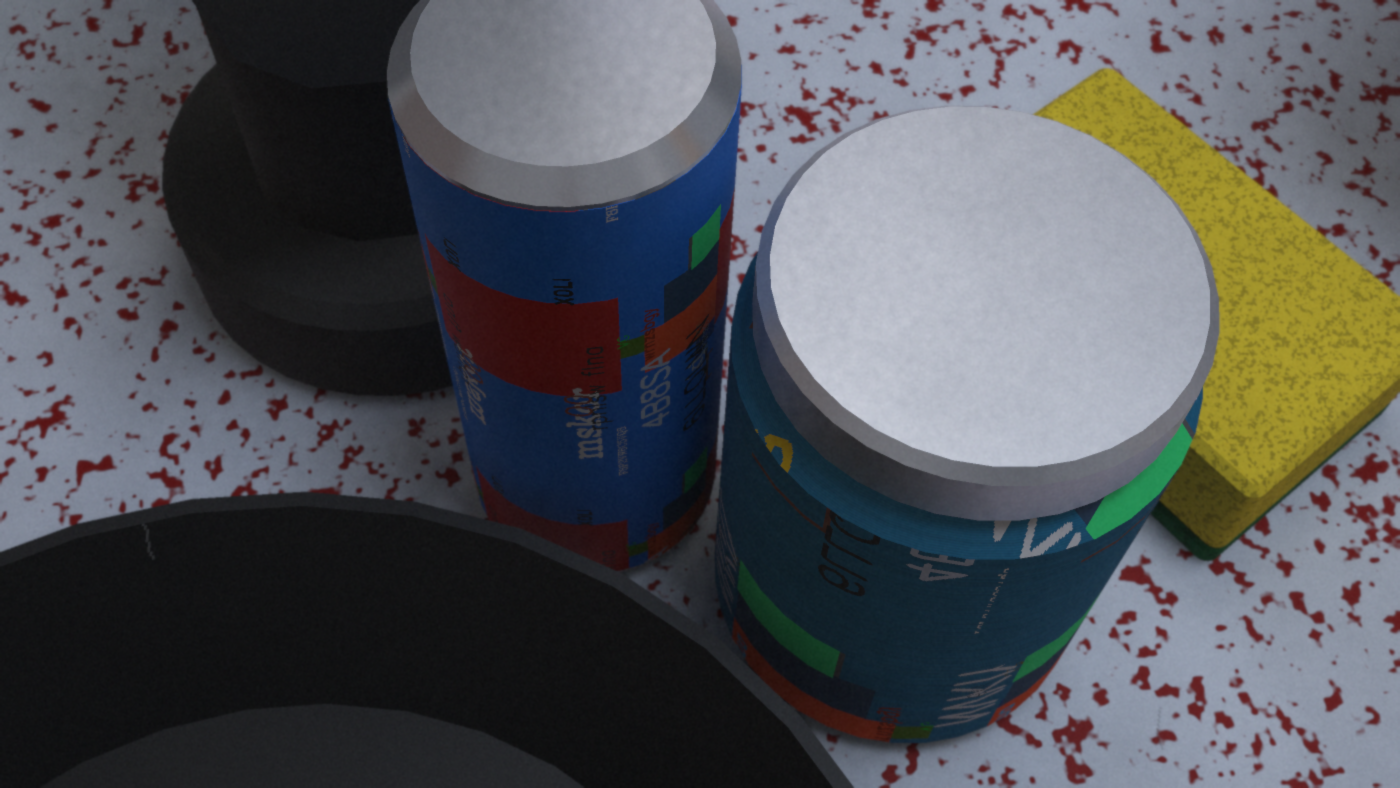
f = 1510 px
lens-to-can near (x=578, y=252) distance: 222 mm
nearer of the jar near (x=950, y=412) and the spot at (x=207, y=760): The jar near (x=950, y=412)
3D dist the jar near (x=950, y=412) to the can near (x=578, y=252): 59 mm
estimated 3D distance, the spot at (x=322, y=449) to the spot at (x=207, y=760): 74 mm
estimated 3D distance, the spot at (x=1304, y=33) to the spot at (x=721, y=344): 227 mm
